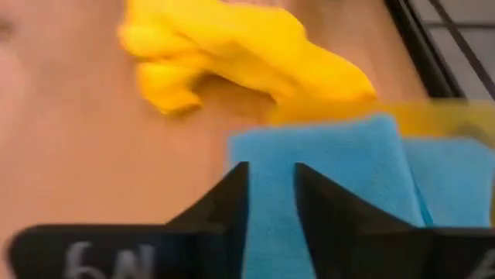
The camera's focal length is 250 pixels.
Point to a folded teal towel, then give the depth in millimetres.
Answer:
332,155, 148 millimeters
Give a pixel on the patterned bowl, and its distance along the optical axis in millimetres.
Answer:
There isn't a patterned bowl in this view.
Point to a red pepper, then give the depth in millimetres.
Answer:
No red pepper in view, so I can't say.
